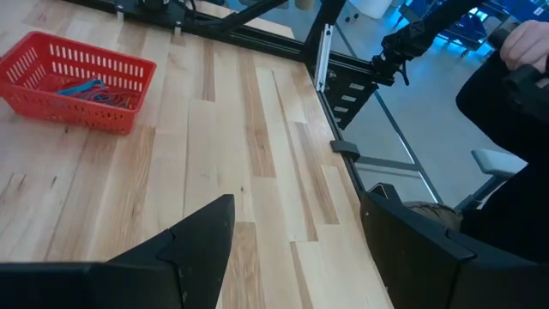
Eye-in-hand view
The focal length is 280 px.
Need the closer of the surface at [425, 104] and the surface at [453, 245] to the camera.
A: the surface at [453, 245] B: the surface at [425, 104]
A
Estimate the distance from the camera to the surface at [238, 148].
A: 0.28 m B: 0.43 m C: 0.67 m D: 0.18 m
B
i need the depth for the surface at [434, 122]
A: 2.79 m B: 1.53 m
A
Which of the surface at [364, 42] and the surface at [453, 77] is at the front, depth-wise?
A: the surface at [364, 42] B: the surface at [453, 77]
A
Find the depth of the surface at [275, 68].
A: 0.64 m B: 0.39 m
A
Measure how far the surface at [425, 104] and the surface at [238, 148] are from each other.
A: 2.15 m B: 3.11 m C: 6.54 m D: 4.51 m
B
How far would I have to move to get from the surface at [453, 245] to the surface at [364, 42] in a straight line?
A: 3.78 m B: 17.28 m C: 1.77 m D: 8.08 m
A
How far are the surface at [275, 68] and the surface at [453, 77] from each other?
A: 2.49 m B: 7.38 m C: 4.29 m
C
